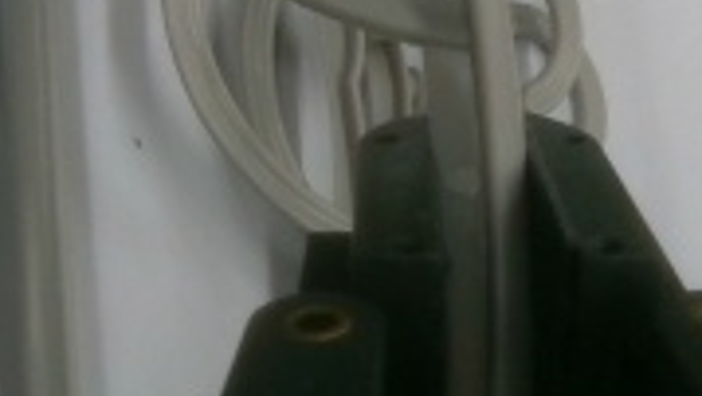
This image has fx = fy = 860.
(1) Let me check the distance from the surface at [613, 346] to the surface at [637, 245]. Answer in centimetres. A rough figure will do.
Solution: 1
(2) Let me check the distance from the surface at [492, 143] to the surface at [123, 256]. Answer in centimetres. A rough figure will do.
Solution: 14
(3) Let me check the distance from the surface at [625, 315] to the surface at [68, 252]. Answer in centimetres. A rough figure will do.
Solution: 16
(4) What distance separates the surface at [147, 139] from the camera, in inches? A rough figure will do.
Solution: 9
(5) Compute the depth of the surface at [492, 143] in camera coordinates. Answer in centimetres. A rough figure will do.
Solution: 9
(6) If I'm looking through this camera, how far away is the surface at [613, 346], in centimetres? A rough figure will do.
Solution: 8
